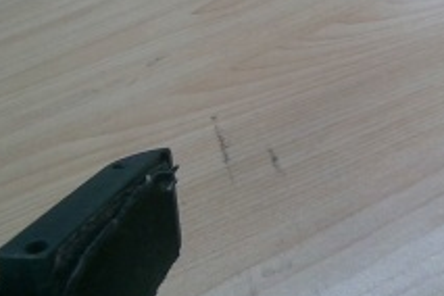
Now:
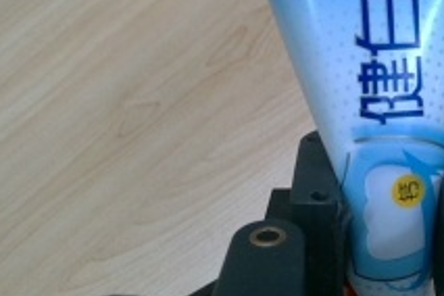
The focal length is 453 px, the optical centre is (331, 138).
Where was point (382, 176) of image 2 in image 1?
moved
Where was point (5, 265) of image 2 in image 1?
[252, 13]
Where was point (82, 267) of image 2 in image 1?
[327, 26]
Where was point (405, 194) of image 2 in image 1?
moved
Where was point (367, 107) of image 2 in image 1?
moved
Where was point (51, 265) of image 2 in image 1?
[296, 20]
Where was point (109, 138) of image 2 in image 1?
out of view
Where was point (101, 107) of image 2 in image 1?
out of view
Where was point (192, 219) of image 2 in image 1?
out of view
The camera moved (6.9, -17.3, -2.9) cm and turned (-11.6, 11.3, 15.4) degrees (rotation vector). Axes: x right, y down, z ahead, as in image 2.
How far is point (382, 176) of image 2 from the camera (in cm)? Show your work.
Match in image 1: it moved, so can't triangulate
Depth by eye ≈ 8.3 cm
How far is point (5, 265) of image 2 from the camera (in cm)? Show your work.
Match in image 1: (252, 13)
Lens distortion: small
Without the rotation = (252, 13) rotated by (11.6, -11.3, -15.4) degrees = (96, -61)
Parallax in y = -61 - 265 = -326 px
Pixels from centre = -61 - 138 = -199 px
Depth = (focal length · move down - pixels from centre · move ahead) / parallax = (453 · (-17.3) - (-199) · (-2.9)) / (-326) = (-7836.9 - 577.1) / (-326) = -8414 / (-326) = 25.8 cm
